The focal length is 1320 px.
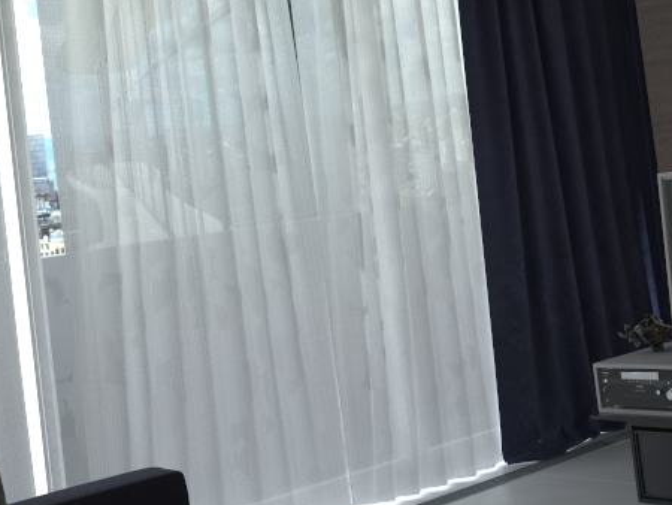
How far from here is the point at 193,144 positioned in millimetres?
4967

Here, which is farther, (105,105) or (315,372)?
(315,372)

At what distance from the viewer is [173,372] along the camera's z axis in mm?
4806

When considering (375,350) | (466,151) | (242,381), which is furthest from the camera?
(466,151)

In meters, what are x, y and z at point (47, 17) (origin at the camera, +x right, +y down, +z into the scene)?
(-1.00, -0.82, 4.55)

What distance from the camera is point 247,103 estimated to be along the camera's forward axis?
5.10 metres

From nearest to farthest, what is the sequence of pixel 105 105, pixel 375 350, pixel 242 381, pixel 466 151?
pixel 105 105 → pixel 242 381 → pixel 375 350 → pixel 466 151

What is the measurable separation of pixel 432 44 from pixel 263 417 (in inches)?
70.9

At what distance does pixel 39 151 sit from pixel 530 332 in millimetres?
2397

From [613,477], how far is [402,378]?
937 mm

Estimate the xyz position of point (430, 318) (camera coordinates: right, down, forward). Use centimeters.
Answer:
(40, 28, 563)

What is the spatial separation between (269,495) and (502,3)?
8.06 feet

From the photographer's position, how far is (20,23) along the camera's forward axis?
4.73m

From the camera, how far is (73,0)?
4660 millimetres

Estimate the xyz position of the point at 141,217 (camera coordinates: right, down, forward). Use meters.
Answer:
(-0.70, -0.13, 4.81)

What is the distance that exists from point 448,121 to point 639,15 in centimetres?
122

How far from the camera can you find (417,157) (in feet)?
18.6

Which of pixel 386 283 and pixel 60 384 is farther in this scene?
pixel 386 283

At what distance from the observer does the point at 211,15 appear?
5.03 metres

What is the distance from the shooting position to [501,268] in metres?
5.91

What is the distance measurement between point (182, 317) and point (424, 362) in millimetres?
1204

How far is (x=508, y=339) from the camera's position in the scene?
591 cm

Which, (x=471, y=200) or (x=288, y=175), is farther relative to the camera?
(x=471, y=200)
